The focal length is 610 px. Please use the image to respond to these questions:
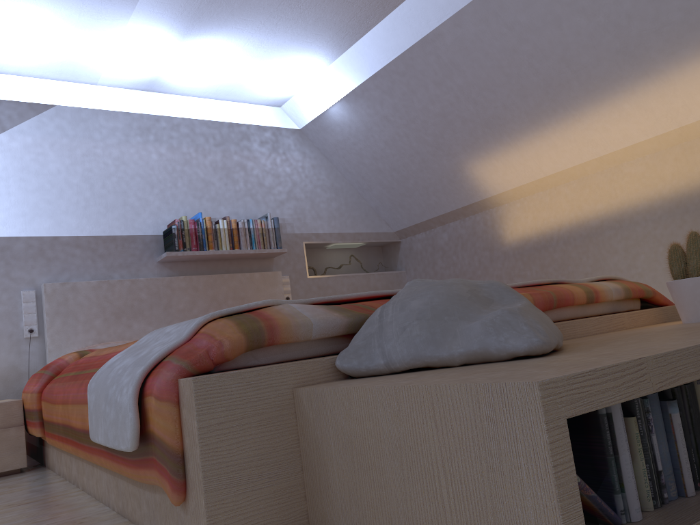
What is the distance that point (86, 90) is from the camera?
418 cm

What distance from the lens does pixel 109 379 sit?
151 centimetres

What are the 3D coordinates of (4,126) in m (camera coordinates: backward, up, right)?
(-3.85, 0.87, -2.19)

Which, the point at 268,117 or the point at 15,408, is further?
the point at 268,117

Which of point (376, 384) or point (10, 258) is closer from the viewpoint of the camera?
point (376, 384)

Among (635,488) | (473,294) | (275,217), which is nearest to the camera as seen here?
(635,488)

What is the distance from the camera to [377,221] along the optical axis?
5.39m

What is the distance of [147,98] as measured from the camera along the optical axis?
4.41 metres

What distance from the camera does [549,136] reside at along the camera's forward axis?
385cm

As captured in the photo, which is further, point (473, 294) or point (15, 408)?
point (15, 408)

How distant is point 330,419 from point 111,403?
581mm

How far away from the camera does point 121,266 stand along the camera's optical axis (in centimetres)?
409

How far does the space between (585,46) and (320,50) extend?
1.74 meters

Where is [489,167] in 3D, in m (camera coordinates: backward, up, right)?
(-4.30, 0.68, 0.99)

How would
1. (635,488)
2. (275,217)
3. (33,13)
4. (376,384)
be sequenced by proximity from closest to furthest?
(635,488) → (376,384) → (33,13) → (275,217)

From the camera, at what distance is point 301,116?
4976mm

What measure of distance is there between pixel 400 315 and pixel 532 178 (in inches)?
122

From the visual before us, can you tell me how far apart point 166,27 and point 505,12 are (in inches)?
77.9

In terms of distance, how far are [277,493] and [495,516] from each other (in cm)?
54

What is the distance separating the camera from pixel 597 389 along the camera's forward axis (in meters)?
0.82

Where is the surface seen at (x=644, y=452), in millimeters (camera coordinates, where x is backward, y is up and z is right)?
(-986, -309, 479)

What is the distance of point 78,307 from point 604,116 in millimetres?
3399

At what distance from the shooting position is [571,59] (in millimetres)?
3399
